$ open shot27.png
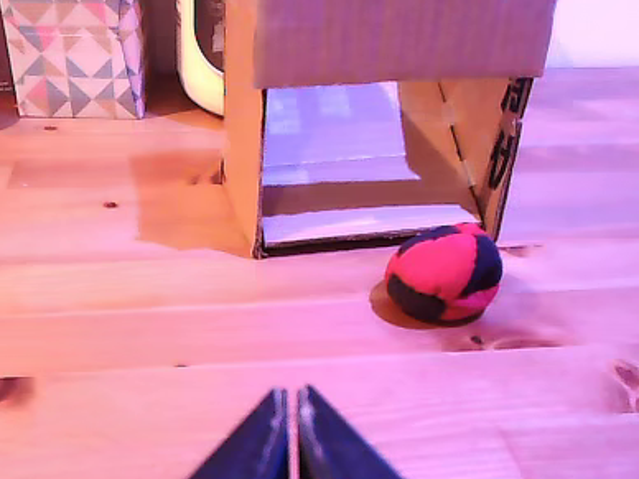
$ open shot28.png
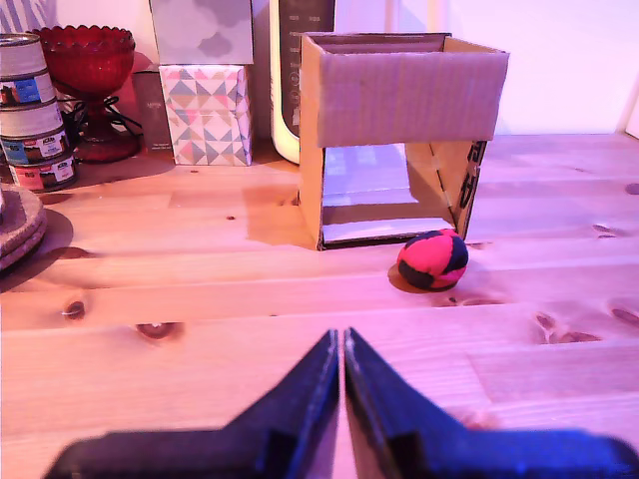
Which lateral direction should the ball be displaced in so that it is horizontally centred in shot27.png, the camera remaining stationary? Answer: left
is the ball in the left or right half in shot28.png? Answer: right
